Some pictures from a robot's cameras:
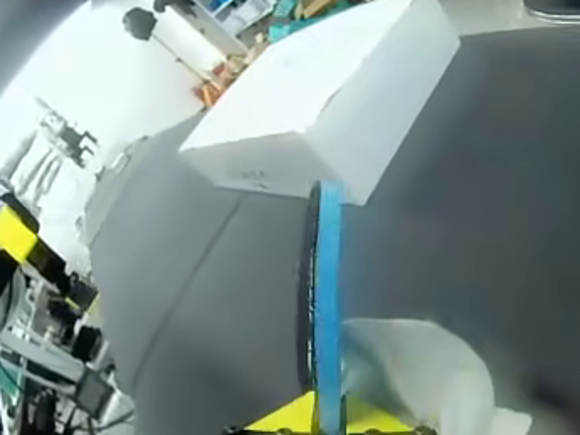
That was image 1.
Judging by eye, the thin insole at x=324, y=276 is 9.6cm from the camera.
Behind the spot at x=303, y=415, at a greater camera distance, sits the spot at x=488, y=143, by 19.2cm.
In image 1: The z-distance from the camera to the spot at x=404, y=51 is 34.5cm.
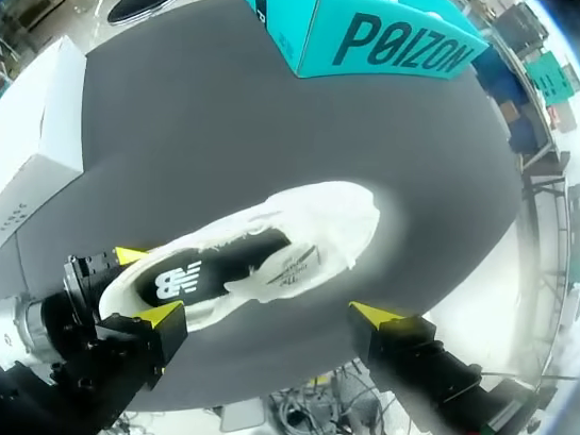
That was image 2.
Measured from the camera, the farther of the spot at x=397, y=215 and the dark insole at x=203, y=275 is the spot at x=397, y=215.
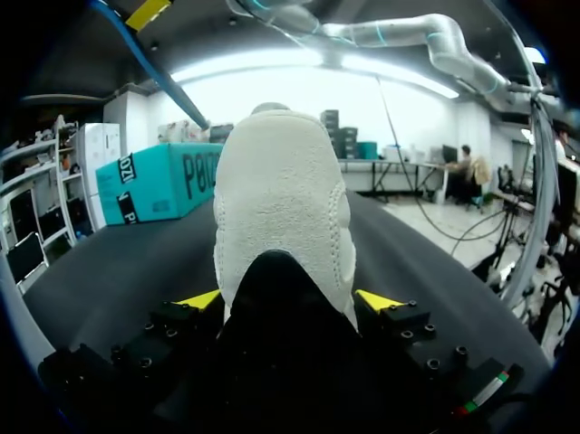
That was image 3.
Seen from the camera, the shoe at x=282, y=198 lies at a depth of 8.0cm.
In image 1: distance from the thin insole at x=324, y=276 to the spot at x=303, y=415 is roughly 4.0cm
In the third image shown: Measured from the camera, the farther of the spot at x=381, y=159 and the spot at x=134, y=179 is the spot at x=381, y=159.
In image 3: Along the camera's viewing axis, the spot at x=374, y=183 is 318.0cm out.
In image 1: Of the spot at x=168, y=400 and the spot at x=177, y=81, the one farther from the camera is the spot at x=177, y=81.
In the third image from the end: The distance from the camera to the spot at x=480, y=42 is 37.7cm.
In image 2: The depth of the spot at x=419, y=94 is 32.0cm.
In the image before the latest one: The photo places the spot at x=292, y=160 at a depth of 27.0cm.
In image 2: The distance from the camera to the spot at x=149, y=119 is 24.5cm.
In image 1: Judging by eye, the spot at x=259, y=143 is 36.4cm from the camera.
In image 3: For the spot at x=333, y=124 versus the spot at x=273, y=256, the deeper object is the spot at x=333, y=124.
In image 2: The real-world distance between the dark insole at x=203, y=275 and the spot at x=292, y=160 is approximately 16.7cm.
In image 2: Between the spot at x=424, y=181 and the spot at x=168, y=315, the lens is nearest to the spot at x=168, y=315.
